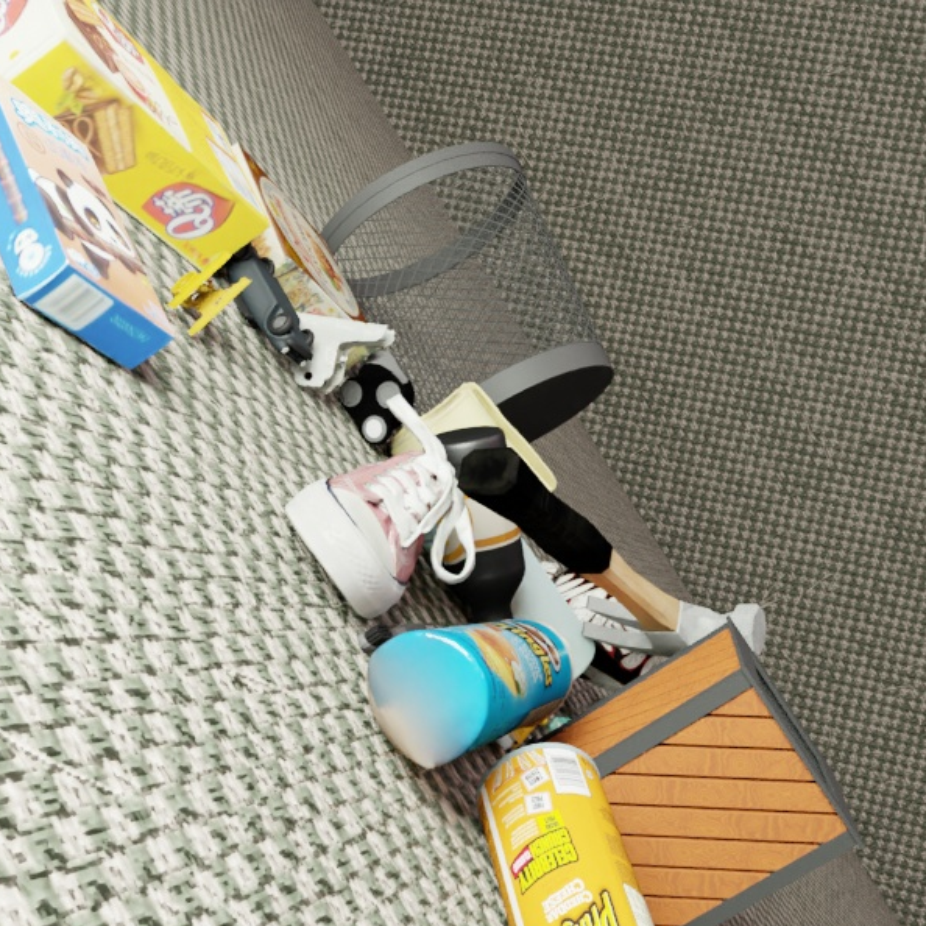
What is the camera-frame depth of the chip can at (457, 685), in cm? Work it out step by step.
Edge pixels: (366, 677), (574, 677)
Physical size across the line of sight ≈ 12.2 cm
Size in the image = 574 - 366 = 208 px
Focal length ≈ 1430 px
Distance = focal length × physical size / size in the image = 1430 × 12.2 / 208 = 83.9 cm
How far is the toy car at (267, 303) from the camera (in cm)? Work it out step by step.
Edge pixels: (237, 251), (300, 362)
Physical size across the line of sight ≈ 9.1 cm
Size in the image = √((300 - 237)² + (362 - 251)²) = 128 px
Distance = focal length × physical size / size in the image = 1430 × 9.1 / 128 = 101.7 cm
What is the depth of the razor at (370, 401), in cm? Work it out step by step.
Edge pixels: (353, 368), (399, 427)
Physical size across the line of sight ≈ 6.2 cm
Size in the image = √((399 - 353)² + (427 - 368)²) = 75 px
Distance = focal length × physical size / size in the image = 1430 × 6.2 / 75 = 118.2 cm
